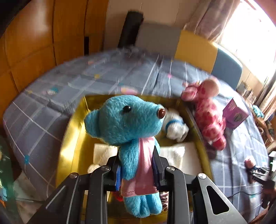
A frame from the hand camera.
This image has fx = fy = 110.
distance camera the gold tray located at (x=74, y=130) 20.5 centimetres
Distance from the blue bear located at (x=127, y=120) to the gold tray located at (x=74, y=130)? 18.1 centimetres
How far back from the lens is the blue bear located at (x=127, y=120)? 8.4 centimetres
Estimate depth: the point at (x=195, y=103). 32.9 centimetres
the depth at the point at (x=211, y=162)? 22.0 centimetres
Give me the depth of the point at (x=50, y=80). 37.9 centimetres
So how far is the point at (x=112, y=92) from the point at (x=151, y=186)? 33.2 centimetres
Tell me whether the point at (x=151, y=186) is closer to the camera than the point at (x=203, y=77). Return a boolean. true
